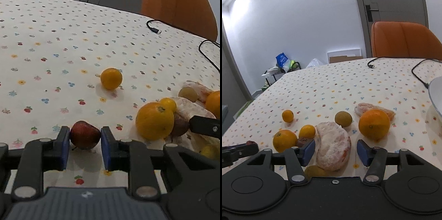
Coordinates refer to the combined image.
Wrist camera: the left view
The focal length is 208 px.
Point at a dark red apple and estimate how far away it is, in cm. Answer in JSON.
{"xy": [85, 135], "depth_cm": 14.8}
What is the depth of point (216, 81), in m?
0.36
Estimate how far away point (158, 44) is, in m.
0.41
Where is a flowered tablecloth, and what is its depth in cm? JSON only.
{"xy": [22, 63], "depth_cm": 23.8}
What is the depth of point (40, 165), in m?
0.08
